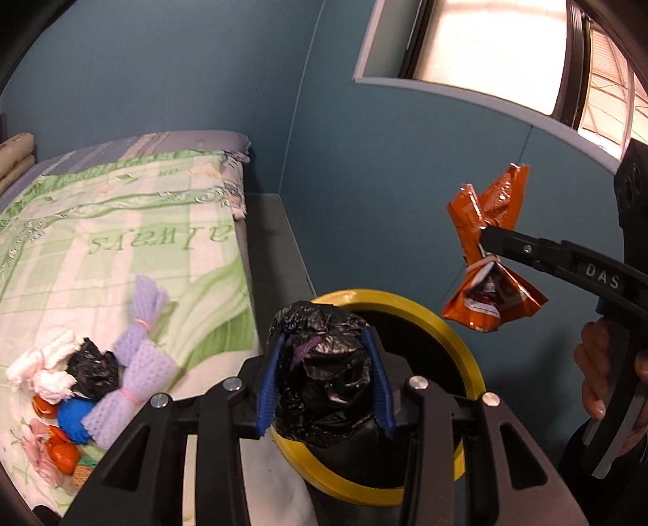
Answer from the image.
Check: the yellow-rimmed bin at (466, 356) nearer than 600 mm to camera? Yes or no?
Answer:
yes
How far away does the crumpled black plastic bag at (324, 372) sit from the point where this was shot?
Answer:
approximately 93 mm
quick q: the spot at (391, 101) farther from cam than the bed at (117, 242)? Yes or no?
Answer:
yes
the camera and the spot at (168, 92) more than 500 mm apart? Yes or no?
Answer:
yes
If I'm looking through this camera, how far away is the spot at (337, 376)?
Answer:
approximately 92 mm
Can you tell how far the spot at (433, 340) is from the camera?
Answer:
approximately 327 mm
